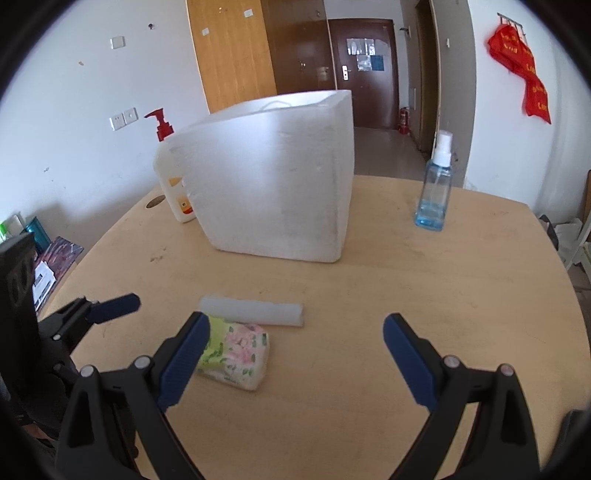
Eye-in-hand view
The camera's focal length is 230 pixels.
1. How far away from the viewer does the spot at <256, 162> sit?
approximately 0.176 meters
2. What depth would a depth sensor at the camera report for the spot at <270, 441>?
approximately 0.121 meters
3. The spot at <261, 134>: less than 0.3 meters from camera? Reply YES or NO.
YES
4. Estimate depth: the spot at <305, 89>.
approximately 1.717 meters
5. What distance separates the spot at <139, 338> from the camera?
approximately 0.196 meters
